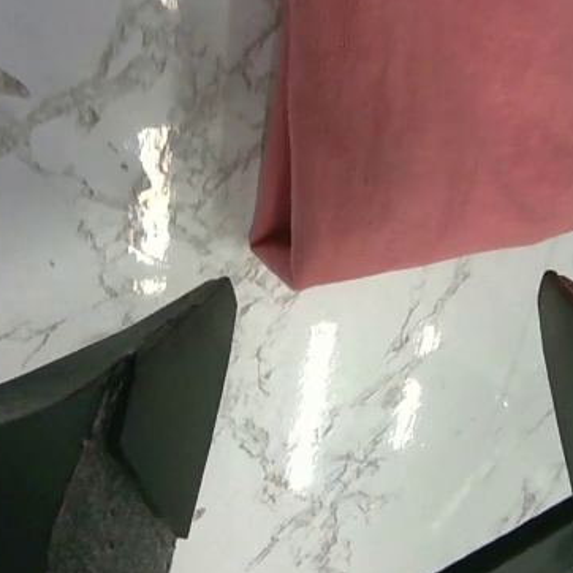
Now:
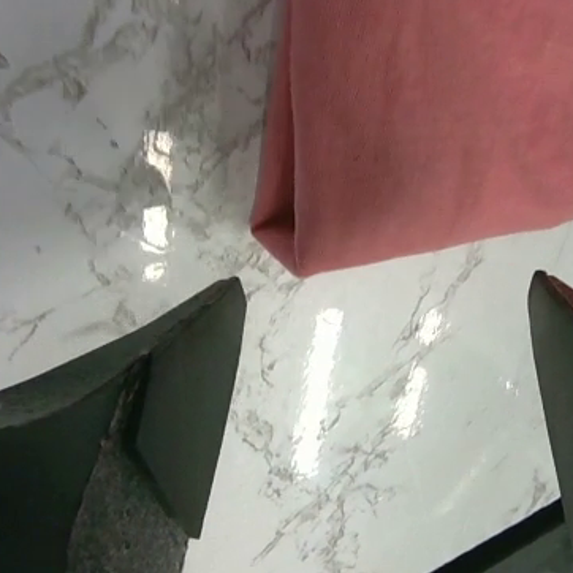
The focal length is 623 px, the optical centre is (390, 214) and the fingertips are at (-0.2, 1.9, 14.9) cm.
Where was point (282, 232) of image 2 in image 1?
[279, 248]
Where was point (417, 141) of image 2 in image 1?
[405, 164]
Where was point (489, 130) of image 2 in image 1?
[473, 153]
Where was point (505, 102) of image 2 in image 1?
[488, 126]
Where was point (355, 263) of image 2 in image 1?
[348, 277]
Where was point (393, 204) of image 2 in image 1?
[383, 222]
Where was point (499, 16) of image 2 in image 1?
[481, 48]
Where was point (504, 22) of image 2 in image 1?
[486, 54]
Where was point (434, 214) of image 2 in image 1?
[422, 231]
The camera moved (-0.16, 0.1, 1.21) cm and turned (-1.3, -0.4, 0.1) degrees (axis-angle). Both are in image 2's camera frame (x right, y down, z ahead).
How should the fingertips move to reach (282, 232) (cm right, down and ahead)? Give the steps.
Same point in image 1: (279, 248)
Lens distortion: small
Without the rotation = (279, 248) rotated by (1.3, 0.4, -0.1) degrees = (284, 234)
Disparity in x = 284 - 282 = 2 px, too small to triangulate
Depth by eye ≈ 17.2 cm
Right of the camera = (x - centre x) × depth / focal length = (282 - 390) × 17.2 / 623 = -3.0 cm
Down from the camera = (y - centre y) × depth / focal length = (232 - 214) × 17.2 / 623 = 0.5 cm
From the fingertips = (right, down, depth) - fingertips = (-3.0, 0.5, 17.2) - (-0.2, 1.9, 14.9) = (-2.8, -1.4, 2.3) cm
Would closing now pinch that exact spot? no
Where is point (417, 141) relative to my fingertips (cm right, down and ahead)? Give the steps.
Same point in image 1: (405, 164)
Lens distortion: small
Without the rotation = (405, 164) rotated by (1.3, 0.4, -0.1) degrees = (409, 150)
Disparity in y = 150 - 141 = 9 px, too small to triangulate
Depth by eye ≈ 16.9 cm
Right of the camera = (x - centre x) × depth / focal length = (417 - 390) × 16.9 / 623 = 0.7 cm
Down from the camera = (y - centre y) × depth / focal length = (141 - 214) × 16.9 / 623 = -2.0 cm
From the fingertips = (right, down, depth) - fingertips = (0.7, -2.0, 16.9) - (-0.2, 1.9, 14.9) = (0.9, -3.9, 2.0) cm
Would closing now pinch that exact spot? no
